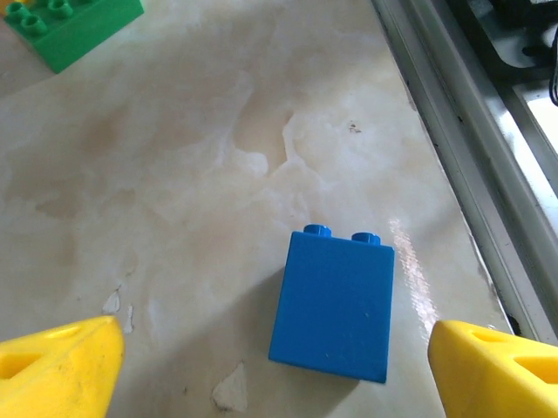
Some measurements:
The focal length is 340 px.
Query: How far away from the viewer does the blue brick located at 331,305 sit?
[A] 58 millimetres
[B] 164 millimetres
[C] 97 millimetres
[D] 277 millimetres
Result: C
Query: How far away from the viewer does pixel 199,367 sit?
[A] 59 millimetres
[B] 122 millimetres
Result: B
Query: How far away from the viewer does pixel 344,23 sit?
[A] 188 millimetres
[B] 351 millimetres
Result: A
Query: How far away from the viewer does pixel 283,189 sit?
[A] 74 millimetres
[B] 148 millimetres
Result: B
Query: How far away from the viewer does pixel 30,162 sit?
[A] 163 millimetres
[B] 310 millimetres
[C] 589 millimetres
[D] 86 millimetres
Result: A
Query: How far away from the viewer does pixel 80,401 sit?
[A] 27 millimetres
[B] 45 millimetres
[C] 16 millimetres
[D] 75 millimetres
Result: D
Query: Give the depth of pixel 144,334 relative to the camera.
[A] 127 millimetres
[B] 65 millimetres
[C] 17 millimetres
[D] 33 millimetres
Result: A
